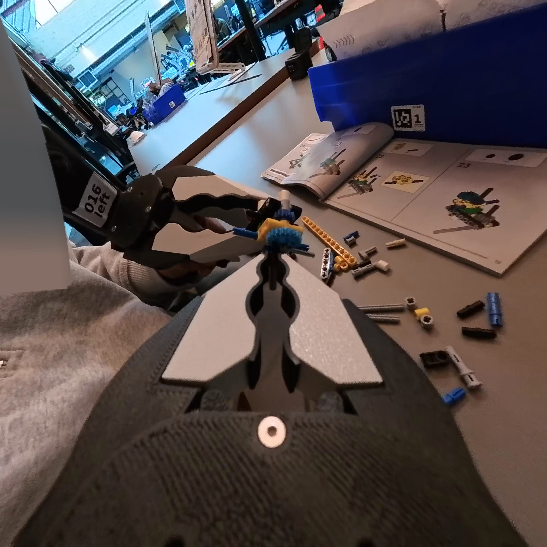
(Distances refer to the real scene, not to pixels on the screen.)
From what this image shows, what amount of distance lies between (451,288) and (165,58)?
6.349 metres

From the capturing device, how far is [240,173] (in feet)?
1.590

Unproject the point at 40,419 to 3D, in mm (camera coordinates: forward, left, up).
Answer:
(144, 146, -91)

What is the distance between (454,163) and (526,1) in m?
0.107

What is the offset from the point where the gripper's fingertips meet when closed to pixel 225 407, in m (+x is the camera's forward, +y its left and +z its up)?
(-0.095, 0.012, -0.048)

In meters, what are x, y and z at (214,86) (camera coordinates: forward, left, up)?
(1.339, 0.342, 1.093)

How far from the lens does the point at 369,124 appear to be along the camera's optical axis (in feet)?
1.012

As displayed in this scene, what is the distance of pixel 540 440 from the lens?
0.113m

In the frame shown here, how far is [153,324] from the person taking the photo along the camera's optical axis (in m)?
0.209

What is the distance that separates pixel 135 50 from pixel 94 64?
81.2cm

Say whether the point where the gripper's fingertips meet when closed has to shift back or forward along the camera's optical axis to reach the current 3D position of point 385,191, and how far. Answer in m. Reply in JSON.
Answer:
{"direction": "forward", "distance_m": 0.101}

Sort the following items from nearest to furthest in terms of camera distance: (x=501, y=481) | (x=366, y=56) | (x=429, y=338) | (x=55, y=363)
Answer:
(x=501, y=481) → (x=429, y=338) → (x=55, y=363) → (x=366, y=56)

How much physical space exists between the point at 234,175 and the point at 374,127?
0.972ft

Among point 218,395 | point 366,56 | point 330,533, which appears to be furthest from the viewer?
point 366,56

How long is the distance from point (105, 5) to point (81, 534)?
684.0cm

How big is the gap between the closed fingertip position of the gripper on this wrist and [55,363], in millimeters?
192

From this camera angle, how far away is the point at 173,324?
0.267ft

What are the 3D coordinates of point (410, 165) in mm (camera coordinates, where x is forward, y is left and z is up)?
(258, -154, 122)

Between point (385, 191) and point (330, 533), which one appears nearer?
point (330, 533)

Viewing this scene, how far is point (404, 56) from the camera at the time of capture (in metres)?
0.218

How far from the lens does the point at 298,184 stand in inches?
12.52

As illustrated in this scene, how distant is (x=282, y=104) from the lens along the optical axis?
625 mm

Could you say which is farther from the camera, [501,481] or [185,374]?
[501,481]

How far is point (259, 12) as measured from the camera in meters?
3.685

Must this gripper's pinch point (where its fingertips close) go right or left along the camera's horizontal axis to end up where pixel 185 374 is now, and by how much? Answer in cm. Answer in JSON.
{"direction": "left", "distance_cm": 2.5}

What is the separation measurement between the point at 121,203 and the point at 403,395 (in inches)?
10.05
